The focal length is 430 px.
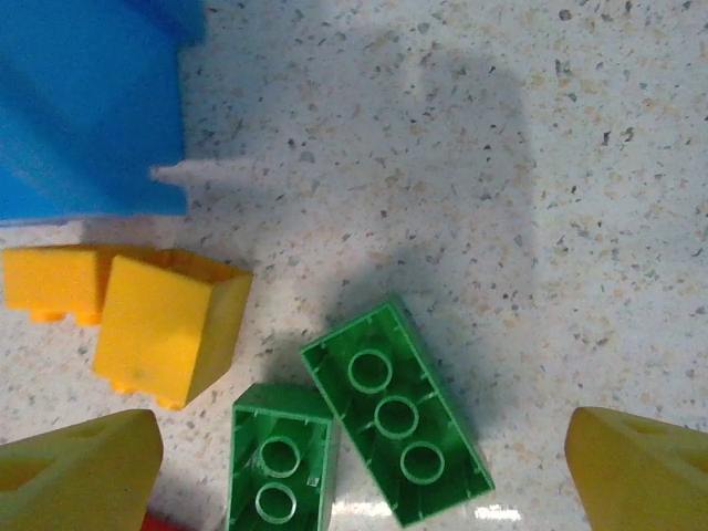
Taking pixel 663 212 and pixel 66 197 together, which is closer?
pixel 66 197

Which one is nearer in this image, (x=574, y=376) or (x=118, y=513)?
(x=118, y=513)

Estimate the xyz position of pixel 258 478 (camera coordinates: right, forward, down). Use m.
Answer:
(-0.033, 0.147, 0.071)

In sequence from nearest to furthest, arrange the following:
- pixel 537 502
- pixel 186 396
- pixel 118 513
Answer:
pixel 118 513
pixel 186 396
pixel 537 502

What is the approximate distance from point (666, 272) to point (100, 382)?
0.667 feet

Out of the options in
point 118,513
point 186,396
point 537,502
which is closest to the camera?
point 118,513

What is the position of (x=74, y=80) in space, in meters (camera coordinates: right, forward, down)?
(-0.060, 0.092, -0.041)

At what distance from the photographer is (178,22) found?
132 mm

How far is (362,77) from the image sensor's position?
0.462ft

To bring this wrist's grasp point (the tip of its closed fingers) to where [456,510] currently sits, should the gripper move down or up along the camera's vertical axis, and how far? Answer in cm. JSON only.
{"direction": "down", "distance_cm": 5.0}

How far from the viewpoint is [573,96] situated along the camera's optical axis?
133 millimetres

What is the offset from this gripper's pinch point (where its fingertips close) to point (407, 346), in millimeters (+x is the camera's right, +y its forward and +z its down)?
(15, 47, -10)

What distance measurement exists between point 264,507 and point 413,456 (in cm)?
5.0

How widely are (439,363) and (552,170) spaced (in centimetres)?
7.2

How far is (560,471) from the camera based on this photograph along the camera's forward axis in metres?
0.145

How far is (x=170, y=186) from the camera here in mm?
121

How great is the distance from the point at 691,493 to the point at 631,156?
0.105 metres

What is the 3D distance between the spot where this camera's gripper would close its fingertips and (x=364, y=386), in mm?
37

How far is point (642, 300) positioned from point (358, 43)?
0.122 meters

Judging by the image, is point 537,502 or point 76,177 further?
point 537,502

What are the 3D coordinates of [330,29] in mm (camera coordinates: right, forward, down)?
(-8, 140, -79)

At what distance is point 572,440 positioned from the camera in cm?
9.2

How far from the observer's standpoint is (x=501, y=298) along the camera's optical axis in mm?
142

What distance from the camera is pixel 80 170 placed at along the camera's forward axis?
0.088m

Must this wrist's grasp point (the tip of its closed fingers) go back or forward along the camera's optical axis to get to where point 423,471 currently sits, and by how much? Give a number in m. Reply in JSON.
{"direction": "forward", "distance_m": 0.040}

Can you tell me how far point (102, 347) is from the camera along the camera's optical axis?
0.420 ft

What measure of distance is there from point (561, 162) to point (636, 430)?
0.087 metres
